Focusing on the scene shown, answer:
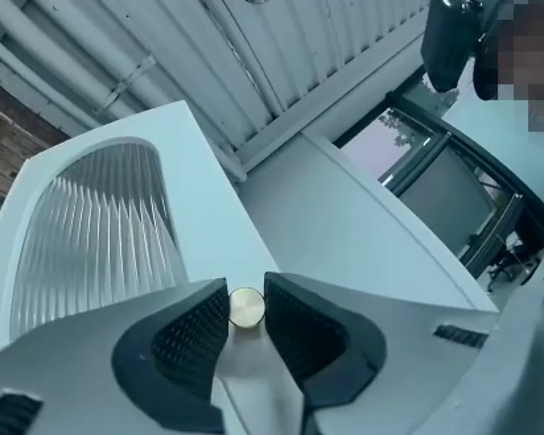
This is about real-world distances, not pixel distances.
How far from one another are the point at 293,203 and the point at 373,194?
537 millimetres

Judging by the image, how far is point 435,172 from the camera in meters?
1.397

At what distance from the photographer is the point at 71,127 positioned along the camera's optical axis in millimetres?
590

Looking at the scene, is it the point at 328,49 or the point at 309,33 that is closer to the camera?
the point at 309,33

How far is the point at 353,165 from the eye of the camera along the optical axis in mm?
1340

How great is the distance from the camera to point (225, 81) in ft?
3.721

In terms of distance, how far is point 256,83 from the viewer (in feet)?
4.215

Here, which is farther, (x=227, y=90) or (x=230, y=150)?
(x=230, y=150)

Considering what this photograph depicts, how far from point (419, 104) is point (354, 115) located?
25.95 inches

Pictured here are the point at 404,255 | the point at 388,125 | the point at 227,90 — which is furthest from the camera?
the point at 388,125

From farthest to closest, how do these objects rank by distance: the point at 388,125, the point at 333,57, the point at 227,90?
the point at 388,125 > the point at 333,57 > the point at 227,90

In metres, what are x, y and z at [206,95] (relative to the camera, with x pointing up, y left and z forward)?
(0.834, 0.445, 1.151)

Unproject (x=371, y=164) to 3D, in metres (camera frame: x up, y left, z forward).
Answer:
(0.439, -0.883, 1.629)

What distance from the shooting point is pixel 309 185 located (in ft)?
4.697

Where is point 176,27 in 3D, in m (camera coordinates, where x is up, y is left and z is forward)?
(1.055, 0.525, 0.714)

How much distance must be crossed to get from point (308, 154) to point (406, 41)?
167.2cm

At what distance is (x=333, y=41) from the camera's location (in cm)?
125.1

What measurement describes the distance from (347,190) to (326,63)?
3.770 ft

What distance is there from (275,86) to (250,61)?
0.319 metres

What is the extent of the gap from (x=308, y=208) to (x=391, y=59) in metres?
1.726

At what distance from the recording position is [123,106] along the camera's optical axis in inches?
25.19

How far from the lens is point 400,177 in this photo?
1454 mm

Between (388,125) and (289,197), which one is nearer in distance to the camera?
(289,197)
